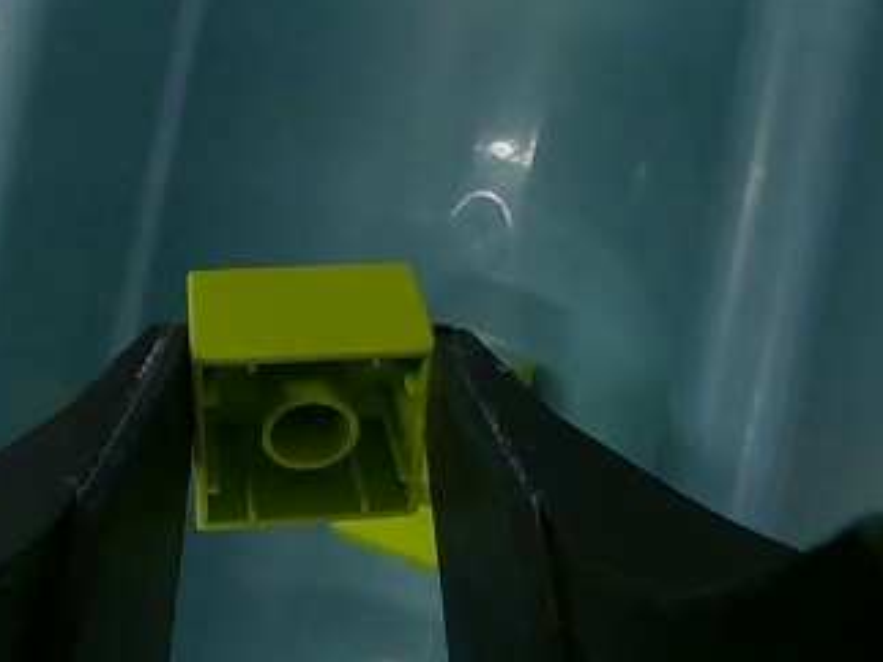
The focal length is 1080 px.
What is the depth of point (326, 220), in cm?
23.7
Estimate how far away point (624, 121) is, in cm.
21.9
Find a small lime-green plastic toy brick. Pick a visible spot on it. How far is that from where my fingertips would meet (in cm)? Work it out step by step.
Where the fingertips would meet: at (308, 352), depth ≈ 14.9 cm
Small lime-green plastic toy brick: at (313, 356), depth ≈ 13.5 cm
Ahead = object depth − fingertip depth = 13.5 − 14.9 = -1.4 cm
Right of the fingertips ≈ 0.1 cm
Down from the fingertips ≈ -0.1 cm
Total distance = √(ahead² + right² + down²) = √((-1.4)² + 0.1² + (-0.1)²) = 1.4 cm
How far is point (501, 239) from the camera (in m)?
0.227
